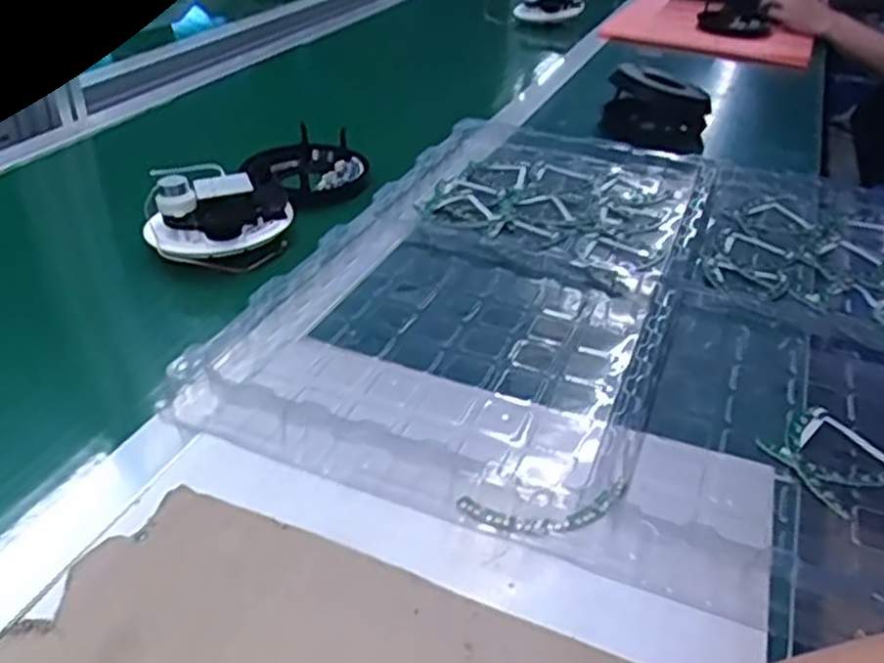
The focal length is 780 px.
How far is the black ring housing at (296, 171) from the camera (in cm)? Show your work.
Endpoints: (238, 169), (369, 169)
True span ≈ 13.2 cm
Apparent span = 369 - 238 = 131 px
Distance from the camera = focal length · true span / apparent span = 780 · 13.2 / 131 = 78.6 cm
